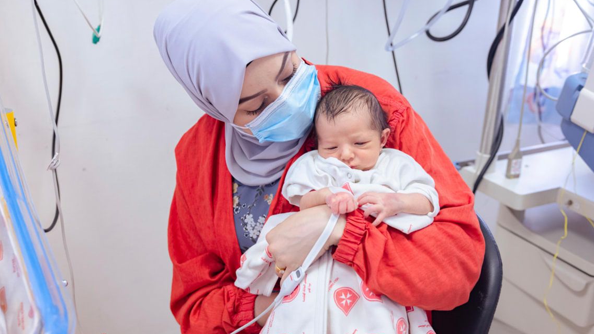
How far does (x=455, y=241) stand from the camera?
90 cm

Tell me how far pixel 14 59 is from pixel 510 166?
5.05ft

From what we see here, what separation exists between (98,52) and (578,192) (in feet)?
4.99

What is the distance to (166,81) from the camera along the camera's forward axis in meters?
1.58

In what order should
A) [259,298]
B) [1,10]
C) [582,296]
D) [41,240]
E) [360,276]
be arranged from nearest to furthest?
[41,240] → [360,276] → [259,298] → [1,10] → [582,296]

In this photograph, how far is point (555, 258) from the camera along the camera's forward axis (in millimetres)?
1591

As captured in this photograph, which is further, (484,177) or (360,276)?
(484,177)

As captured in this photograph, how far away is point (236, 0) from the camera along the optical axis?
96cm

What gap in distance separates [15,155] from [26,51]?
63 cm

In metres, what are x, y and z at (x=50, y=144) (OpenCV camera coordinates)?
(-0.73, -0.07, 1.45)

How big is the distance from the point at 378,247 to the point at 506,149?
1646mm

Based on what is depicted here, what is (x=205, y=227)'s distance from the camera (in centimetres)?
112

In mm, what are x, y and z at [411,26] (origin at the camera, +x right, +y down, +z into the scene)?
(439, -538, 1878)

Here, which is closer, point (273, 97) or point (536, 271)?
point (273, 97)

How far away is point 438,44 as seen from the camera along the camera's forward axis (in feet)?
6.45

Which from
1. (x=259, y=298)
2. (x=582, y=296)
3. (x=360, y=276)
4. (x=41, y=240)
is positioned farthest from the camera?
(x=582, y=296)

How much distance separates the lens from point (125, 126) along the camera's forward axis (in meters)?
1.56

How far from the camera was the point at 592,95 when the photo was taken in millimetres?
1289

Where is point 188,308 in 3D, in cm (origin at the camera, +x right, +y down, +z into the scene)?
(-25, 33, 113)

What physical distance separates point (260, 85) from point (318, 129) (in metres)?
0.15

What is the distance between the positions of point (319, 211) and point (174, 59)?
1.39 ft

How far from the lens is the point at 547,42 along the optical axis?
2.19 metres

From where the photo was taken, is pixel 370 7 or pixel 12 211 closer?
pixel 12 211
